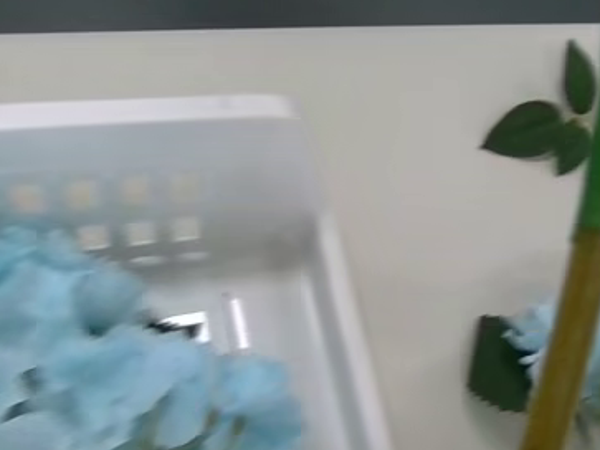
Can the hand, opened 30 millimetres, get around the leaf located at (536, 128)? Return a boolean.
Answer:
false
